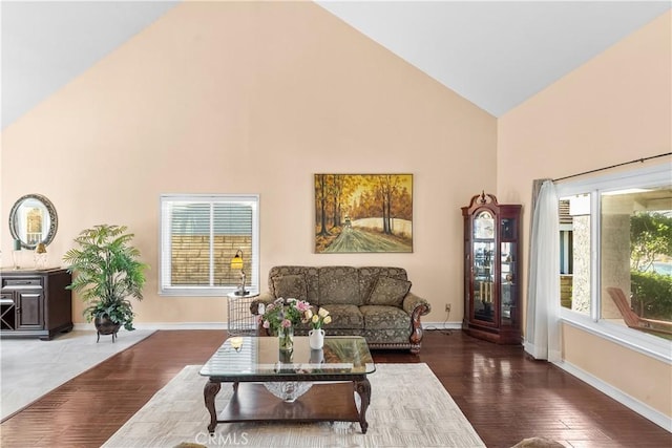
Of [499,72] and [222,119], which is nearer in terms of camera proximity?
[499,72]

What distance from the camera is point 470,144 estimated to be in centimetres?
642

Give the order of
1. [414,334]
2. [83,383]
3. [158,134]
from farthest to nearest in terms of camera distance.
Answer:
[158,134]
[414,334]
[83,383]

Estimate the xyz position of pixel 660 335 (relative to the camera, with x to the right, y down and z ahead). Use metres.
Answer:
(2.82, 0.96, 3.45)

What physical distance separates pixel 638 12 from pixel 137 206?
21.8 ft

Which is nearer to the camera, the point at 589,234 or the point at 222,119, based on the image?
the point at 589,234

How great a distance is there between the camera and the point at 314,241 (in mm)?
6328

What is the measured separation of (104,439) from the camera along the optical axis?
3.06 meters

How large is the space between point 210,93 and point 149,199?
1.95m

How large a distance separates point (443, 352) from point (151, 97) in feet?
19.0

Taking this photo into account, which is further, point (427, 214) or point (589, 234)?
point (427, 214)

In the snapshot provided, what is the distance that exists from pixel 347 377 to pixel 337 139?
4.15 m

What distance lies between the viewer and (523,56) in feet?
15.7

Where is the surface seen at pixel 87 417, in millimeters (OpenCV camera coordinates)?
(-2138, 1664, 3430)

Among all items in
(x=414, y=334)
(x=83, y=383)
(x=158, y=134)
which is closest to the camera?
(x=83, y=383)

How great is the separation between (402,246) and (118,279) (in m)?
4.51

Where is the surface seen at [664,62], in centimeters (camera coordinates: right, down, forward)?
(272, -134, 330)

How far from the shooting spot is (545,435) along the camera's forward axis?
313cm

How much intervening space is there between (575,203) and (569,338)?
62.5 inches

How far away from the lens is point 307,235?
6348 millimetres

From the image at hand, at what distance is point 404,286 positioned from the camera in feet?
18.9

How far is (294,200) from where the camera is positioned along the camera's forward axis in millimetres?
6352

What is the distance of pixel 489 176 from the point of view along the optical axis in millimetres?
6449
